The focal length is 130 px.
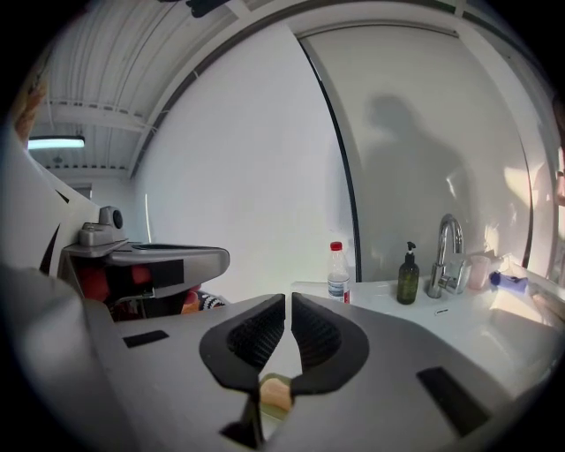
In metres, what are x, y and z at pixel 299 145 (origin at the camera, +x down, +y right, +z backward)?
(-0.324, 0.063, -0.483)

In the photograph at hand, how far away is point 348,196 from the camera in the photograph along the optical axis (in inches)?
16.81

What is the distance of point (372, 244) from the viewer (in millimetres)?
566

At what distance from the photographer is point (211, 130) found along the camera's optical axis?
71.5 cm

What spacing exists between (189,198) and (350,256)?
3.553 feet

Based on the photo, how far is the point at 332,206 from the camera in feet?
1.494

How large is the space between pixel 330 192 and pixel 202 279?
18.00 inches

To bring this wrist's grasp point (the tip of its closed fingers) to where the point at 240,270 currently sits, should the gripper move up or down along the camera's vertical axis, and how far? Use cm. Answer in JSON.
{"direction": "down", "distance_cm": 18.9}

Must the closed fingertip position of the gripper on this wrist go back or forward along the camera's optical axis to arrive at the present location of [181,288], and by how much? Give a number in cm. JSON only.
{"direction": "back", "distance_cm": 2.8}

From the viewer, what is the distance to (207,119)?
2.412 ft

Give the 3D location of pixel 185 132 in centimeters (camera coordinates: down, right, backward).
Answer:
(-82.5, -86.3, -87.5)

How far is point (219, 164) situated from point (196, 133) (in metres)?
0.476

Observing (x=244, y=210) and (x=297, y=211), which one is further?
(x=244, y=210)

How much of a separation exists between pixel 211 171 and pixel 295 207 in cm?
59.3

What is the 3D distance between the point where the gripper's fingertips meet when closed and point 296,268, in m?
0.460

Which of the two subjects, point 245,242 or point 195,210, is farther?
point 195,210

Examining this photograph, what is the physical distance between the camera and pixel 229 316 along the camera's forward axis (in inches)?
2.43

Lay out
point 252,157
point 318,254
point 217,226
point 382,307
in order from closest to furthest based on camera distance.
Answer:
point 382,307 → point 318,254 → point 252,157 → point 217,226

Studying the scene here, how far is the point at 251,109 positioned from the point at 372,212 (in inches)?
31.64

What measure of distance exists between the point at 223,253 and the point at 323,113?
59.9 cm

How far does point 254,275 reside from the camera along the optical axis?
25.61 inches

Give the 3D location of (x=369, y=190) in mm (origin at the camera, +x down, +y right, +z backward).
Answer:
(-168, 398, -548)

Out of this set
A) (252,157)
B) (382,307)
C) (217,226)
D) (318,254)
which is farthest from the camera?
(217,226)

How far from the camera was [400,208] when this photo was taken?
49.8cm

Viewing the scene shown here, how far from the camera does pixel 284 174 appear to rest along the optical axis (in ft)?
1.719

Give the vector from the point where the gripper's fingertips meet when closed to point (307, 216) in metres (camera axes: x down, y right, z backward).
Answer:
(-0.090, 0.098, -0.394)

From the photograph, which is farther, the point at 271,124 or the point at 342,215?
the point at 271,124
